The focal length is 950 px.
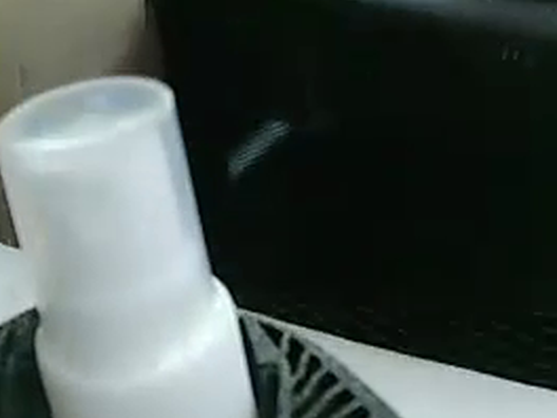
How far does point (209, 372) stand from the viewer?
0.121 meters

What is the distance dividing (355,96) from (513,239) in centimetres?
15.3

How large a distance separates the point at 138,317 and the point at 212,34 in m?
0.551

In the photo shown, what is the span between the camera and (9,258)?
601 millimetres

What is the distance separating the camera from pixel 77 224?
11.0cm

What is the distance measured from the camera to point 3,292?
1.878 feet

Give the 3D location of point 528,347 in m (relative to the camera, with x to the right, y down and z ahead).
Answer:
(0.178, 0.099, 0.706)

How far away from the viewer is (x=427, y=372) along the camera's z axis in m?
0.538

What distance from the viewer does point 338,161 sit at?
68.2cm

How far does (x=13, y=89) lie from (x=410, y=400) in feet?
2.771

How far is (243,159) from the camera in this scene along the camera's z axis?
72.4 centimetres

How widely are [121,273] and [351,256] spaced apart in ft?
2.041

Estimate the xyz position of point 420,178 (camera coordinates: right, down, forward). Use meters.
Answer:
(0.096, -0.021, 0.658)

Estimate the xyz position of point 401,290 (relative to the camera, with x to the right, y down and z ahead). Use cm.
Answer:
(9.2, 6.1, 72.8)

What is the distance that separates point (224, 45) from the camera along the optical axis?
25.55 inches

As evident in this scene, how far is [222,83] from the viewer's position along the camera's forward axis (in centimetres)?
67.8
